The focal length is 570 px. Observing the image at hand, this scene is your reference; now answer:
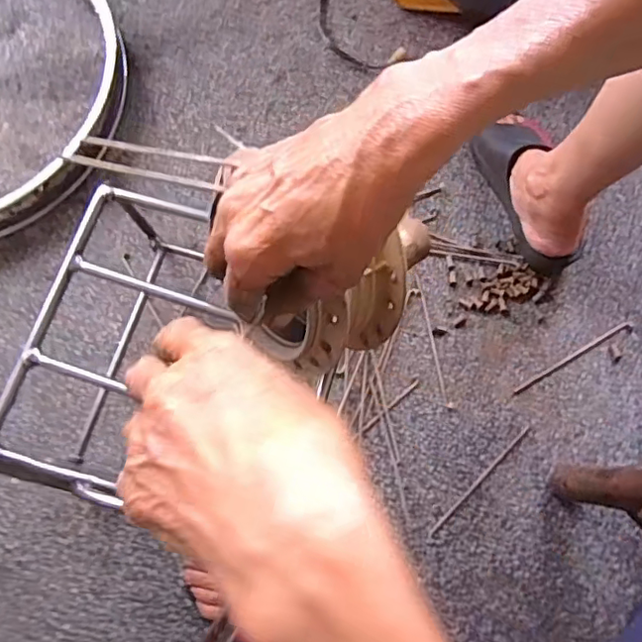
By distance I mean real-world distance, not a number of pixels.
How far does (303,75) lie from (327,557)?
73.7 cm

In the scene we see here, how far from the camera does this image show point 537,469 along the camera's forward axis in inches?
25.56

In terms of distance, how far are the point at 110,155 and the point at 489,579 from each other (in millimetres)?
673

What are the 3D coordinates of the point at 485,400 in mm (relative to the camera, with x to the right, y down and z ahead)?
(192, 93, 663)

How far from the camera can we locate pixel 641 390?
2.209 feet

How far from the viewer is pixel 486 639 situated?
600 millimetres

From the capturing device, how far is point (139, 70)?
30.44 inches

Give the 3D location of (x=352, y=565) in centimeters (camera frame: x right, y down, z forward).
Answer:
(0.8, 6.6, 15.5)

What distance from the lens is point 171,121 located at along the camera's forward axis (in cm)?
75.3

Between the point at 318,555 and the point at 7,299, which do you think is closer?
the point at 318,555

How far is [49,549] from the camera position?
607 millimetres

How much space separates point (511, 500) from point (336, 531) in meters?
0.542

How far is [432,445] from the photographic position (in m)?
0.649

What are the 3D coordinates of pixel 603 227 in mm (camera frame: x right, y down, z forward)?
(363, -120, 730)

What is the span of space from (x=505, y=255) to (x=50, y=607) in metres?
0.647

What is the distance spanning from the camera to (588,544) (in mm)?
631

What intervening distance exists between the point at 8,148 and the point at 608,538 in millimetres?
867

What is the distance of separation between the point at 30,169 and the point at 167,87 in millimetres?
209

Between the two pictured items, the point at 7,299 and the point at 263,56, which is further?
the point at 263,56

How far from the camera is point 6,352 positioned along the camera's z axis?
0.664 metres

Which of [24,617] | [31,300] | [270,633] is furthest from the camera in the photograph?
[31,300]

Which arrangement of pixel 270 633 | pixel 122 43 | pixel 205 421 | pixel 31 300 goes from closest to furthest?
pixel 270 633
pixel 205 421
pixel 31 300
pixel 122 43

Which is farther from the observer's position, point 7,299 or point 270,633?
point 7,299
